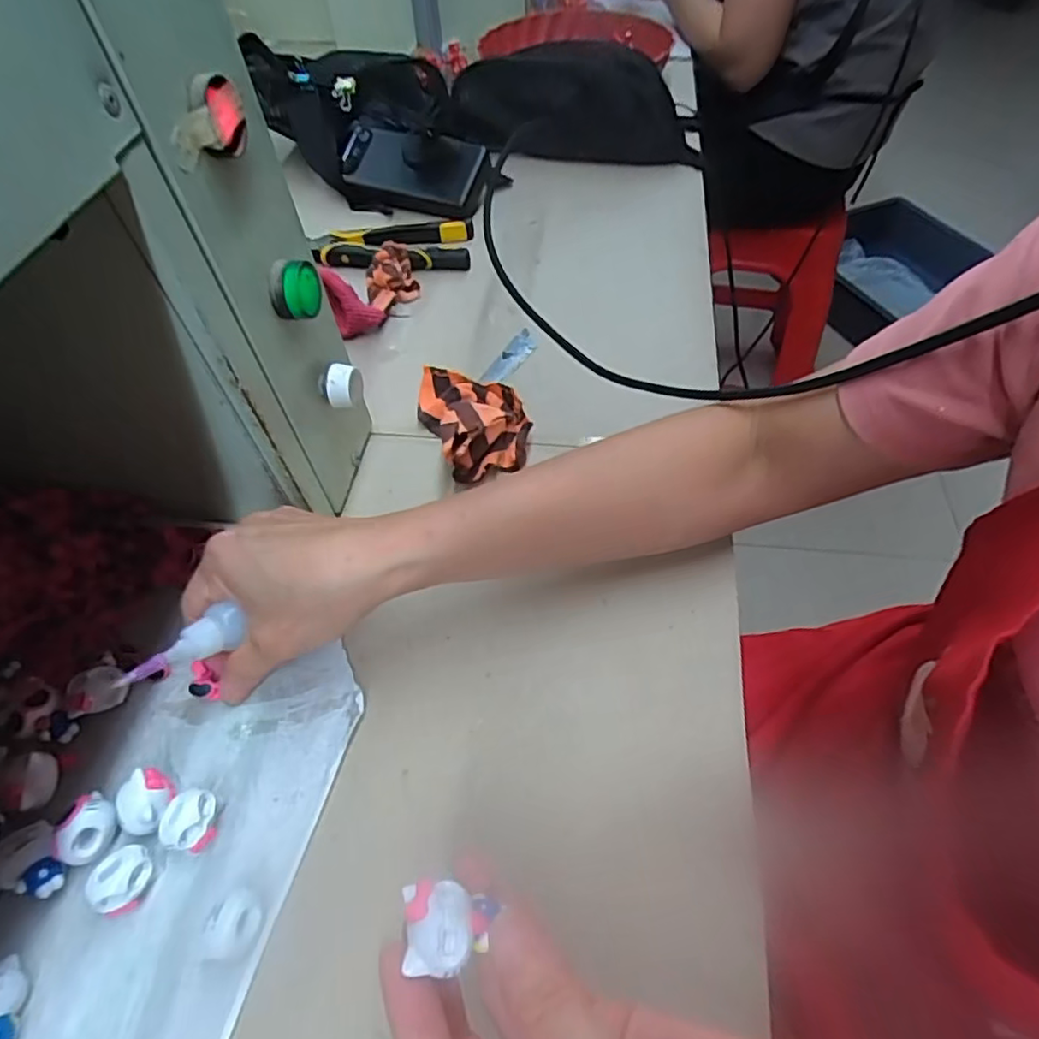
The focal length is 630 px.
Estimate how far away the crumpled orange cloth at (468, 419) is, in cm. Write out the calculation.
Edge pixels: (464, 375), (464, 487)
True span ≈ 7.9 cm
Span in the image = 487 - 375 = 112 px
Depth = focal length · true span / span in the image = 630 · 7.9 / 112 = 44.4 cm
